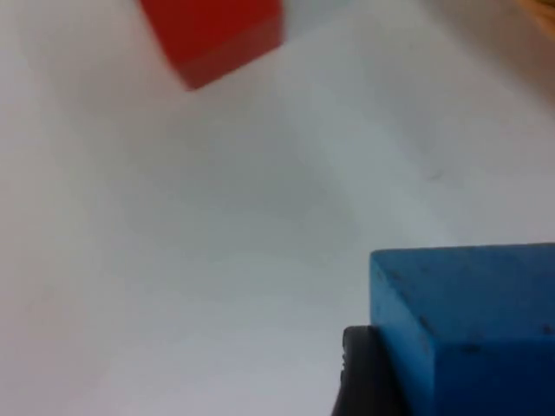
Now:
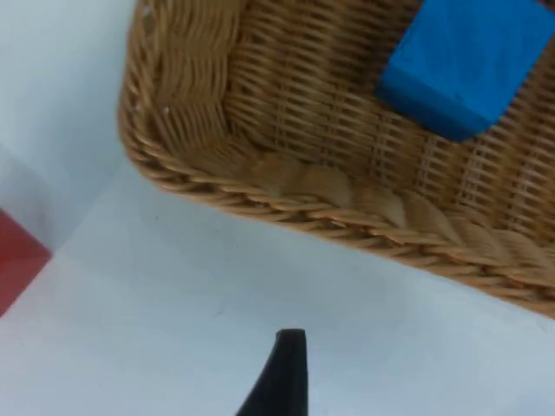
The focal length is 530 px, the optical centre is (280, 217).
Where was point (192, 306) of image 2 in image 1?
[407, 167]
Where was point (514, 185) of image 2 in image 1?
out of view
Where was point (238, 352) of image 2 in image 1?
[438, 235]
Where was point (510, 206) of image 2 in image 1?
out of view
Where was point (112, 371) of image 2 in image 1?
[292, 204]
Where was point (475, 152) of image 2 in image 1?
out of view
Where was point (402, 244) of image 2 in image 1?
out of view
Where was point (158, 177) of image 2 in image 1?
out of view
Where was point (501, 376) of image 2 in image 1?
out of view
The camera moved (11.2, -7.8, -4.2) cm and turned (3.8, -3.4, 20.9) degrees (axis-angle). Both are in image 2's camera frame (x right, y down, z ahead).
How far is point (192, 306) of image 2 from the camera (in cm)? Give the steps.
In image 1: (407, 167)
Lens distortion: small
Without the rotation = (407, 167) rotated by (-3.8, 3.4, -20.9) degrees = (419, 153)
Disparity in x = 419 - 192 = 227 px
Pixels from centre = 419 - 280 = 139 px
Depth = (focal length * move right - pixels from centre * move ahead) / disparity = (530 * 11.2 - 139 * (-4.2)) / 227 = (5936 - (-583.8)) / 227 = 6519.8 / 227 = 28.7 cm
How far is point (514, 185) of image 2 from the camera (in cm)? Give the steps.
In image 1: out of view, so can't triangulate
Estimated depth ~ 27.0 cm
